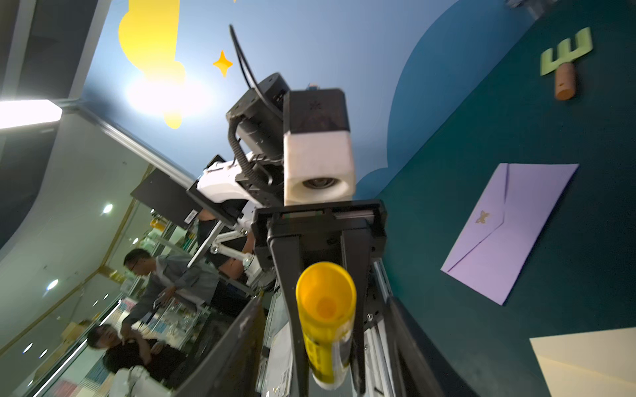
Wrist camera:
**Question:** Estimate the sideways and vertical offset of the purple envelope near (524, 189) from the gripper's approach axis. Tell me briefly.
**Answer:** Go 12.6 inches right and 3.0 inches down.

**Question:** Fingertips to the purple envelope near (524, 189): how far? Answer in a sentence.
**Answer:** Measured from the fingertips, the purple envelope near (524, 189) is 16.3 inches away.

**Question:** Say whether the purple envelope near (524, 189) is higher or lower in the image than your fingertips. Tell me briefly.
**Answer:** In the image, the purple envelope near (524, 189) appears higher than the fingertips.

